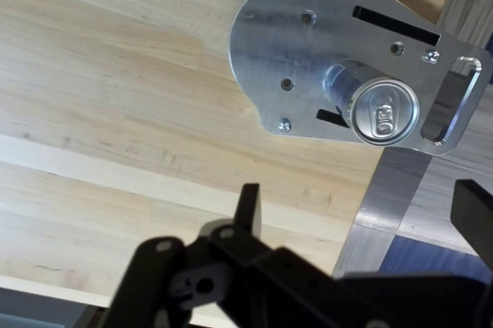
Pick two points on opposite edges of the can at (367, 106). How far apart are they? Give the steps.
Physical size ≈ 5.0 cm
Opposite edges: (355, 134), (383, 73)
Apparent size = √((383 − 355)² + (134 − 73)²) = 67 px
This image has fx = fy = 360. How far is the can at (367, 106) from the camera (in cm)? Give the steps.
Distance = focal length × physical size ÷ apparent size = 360 × 5.0 ÷ 67 = 26.9 cm
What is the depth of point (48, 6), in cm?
35.3
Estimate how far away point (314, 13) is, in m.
0.361
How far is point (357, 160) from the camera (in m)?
0.425
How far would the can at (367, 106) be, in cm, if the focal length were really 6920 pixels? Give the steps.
Distance = focal length × physical size ÷ apparent size = 6920 × 5.0 ÷ 67 = 516.4 cm
